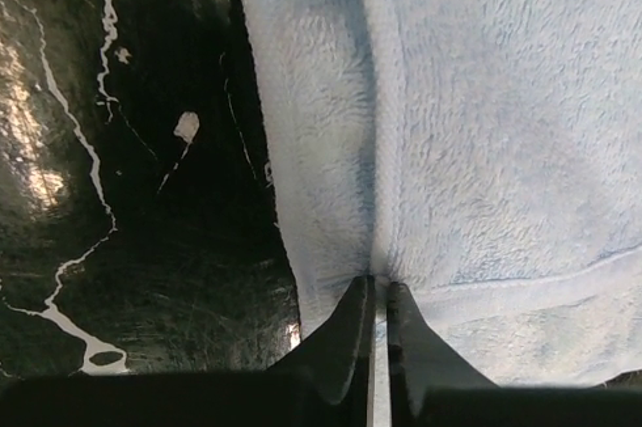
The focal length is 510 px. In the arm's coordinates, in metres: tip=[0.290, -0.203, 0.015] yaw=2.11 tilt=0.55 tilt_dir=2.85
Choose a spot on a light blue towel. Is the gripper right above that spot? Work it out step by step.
Light blue towel: at (537, 115)
Spot straight below the gripper: (377, 289)
Offset right in the image ~ 0.046 m
Offset up in the image ~ 0.049 m
Image right, in the arm's axes = (cos(yaw), sin(yaw)) = (cos(2.11), sin(2.11)) = (-0.513, 0.858)
Image up, in the arm's axes = (-sin(yaw), cos(yaw)) = (-0.858, -0.513)
Move = offset right * image right + offset up * image up = 0.046 * (-0.513, 0.858) + 0.049 * (-0.858, -0.513) = (-0.066, 0.014) m
Target = tip + move = (0.290, -0.203) + (-0.066, 0.014) = (0.224, -0.189) m
Distance to move = sqrt((-0.066)**2 + 0.014**2) = 0.067 m
Lined up (within 0.02 m)? 0.067 >= 0.02, so no
